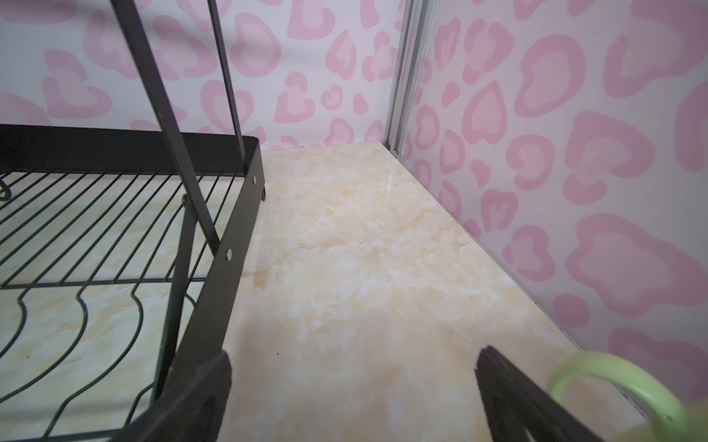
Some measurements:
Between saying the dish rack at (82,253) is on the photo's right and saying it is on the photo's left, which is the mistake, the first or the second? the first
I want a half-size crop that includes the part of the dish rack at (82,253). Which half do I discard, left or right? right
